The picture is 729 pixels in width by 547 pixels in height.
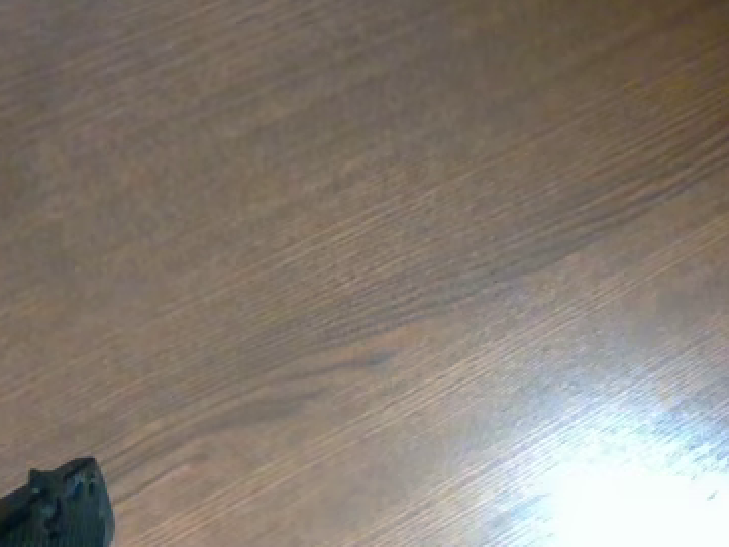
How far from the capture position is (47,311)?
319 mm

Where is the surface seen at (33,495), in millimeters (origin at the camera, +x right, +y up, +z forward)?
(-41, -28, 87)

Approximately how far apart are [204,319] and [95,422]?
0.07 m

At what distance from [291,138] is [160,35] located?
0.272 feet

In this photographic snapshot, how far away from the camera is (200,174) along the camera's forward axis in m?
0.33

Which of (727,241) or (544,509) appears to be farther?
(727,241)

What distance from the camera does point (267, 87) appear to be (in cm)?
33.8

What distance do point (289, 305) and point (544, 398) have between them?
14.0 centimetres

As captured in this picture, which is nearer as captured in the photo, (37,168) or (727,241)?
(37,168)

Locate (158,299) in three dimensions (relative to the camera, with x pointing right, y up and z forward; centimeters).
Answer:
(-9.8, -1.2, 32.4)

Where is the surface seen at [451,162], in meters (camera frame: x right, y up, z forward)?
(0.047, 0.059, 0.344)

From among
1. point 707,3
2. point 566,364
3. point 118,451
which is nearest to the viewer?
point 118,451

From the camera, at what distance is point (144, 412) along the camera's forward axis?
319 millimetres

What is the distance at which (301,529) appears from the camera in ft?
1.05

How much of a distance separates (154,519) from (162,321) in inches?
3.60

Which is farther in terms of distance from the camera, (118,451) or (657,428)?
(657,428)

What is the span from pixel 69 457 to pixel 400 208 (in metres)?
0.20

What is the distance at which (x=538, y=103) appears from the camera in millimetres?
351

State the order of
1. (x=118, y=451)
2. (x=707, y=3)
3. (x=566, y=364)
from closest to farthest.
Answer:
(x=118, y=451), (x=566, y=364), (x=707, y=3)

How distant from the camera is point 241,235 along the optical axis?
1.084ft

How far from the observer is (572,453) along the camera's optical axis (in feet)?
1.10

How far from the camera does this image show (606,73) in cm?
35.7

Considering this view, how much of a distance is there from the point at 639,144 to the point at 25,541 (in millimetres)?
351
